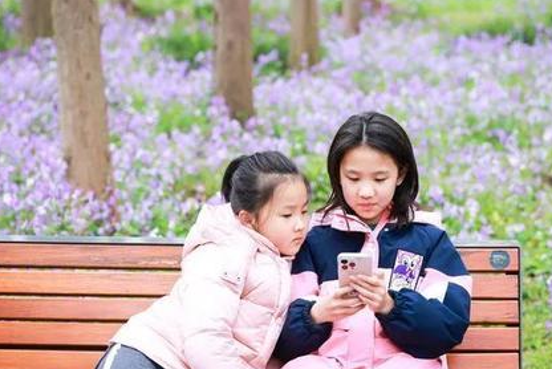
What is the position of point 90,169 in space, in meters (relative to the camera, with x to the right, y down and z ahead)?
(-1.30, -0.11, 7.07)

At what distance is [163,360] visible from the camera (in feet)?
12.1

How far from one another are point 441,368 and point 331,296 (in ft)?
1.89

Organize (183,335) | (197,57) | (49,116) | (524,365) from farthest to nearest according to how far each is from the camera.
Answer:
(197,57) > (49,116) > (524,365) > (183,335)

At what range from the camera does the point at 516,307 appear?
4.09m

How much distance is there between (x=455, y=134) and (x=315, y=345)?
5954mm

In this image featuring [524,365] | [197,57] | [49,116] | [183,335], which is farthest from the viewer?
[197,57]

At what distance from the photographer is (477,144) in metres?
9.26

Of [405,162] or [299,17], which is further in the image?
[299,17]

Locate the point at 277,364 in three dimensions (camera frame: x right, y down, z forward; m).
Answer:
(0.01, 0.69, 3.86)

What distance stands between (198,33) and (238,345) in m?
10.4

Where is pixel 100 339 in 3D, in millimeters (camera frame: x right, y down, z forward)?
(-725, 638, 4176)

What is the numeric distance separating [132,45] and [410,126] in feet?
15.9

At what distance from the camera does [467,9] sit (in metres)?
17.9

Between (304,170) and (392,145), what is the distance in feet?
14.6

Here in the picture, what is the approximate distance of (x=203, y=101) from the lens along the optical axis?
33.4 ft

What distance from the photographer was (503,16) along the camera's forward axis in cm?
1640

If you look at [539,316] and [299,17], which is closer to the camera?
[539,316]

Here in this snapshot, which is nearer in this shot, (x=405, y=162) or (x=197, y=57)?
(x=405, y=162)

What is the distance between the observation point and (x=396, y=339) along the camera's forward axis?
361 centimetres

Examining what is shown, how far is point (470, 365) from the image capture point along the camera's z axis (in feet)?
13.2

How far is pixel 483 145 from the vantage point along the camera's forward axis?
891cm

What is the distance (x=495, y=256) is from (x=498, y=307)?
21cm
